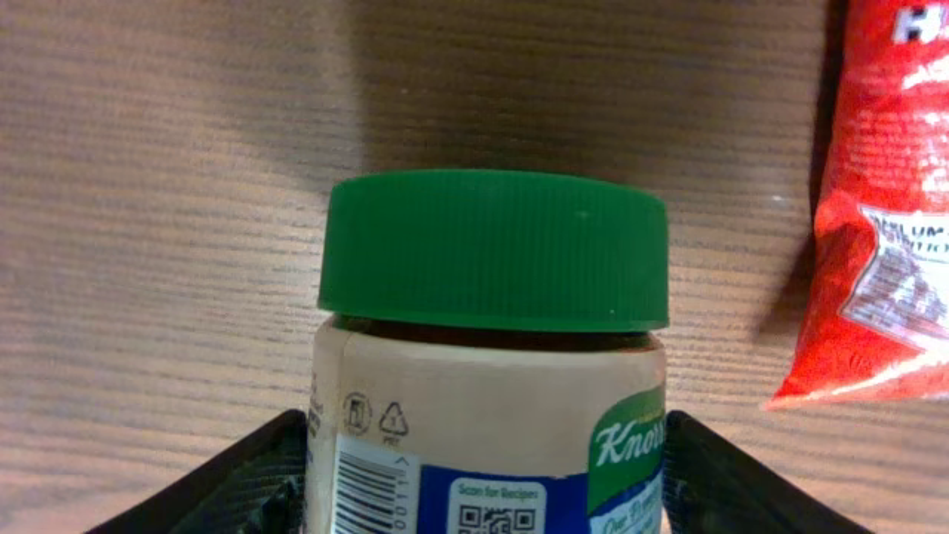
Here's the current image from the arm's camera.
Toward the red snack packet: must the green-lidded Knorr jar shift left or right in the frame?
right
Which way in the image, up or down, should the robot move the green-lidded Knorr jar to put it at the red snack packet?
up
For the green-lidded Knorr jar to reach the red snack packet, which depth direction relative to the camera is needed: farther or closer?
farther
